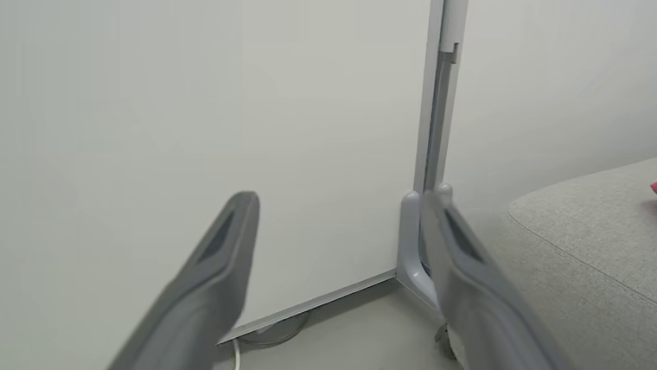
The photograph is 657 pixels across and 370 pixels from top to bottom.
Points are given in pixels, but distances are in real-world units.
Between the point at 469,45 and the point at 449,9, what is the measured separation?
0.075 meters

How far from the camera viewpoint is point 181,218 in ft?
1.914

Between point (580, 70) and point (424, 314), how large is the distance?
1.995 feet

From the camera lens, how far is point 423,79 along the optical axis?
686 millimetres

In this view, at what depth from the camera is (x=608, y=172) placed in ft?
1.917

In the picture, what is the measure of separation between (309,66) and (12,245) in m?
0.419

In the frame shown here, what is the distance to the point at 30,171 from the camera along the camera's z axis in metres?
0.480

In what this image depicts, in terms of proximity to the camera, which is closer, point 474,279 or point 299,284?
point 474,279

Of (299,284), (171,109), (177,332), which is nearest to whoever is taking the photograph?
(177,332)

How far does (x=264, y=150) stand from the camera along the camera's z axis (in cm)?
60.3

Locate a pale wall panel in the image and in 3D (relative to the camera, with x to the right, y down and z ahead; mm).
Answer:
(59, 93), at (-289, -98, 464)

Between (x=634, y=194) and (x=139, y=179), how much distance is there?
607mm

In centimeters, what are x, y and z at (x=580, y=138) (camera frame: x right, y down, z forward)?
(59.5, -10.9, 95.5)

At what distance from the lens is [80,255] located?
1.770ft

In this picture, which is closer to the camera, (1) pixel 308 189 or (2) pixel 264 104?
(2) pixel 264 104

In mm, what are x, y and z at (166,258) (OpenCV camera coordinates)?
(-221, 101, 595)

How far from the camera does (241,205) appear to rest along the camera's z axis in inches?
4.04

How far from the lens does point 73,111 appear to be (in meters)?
0.477
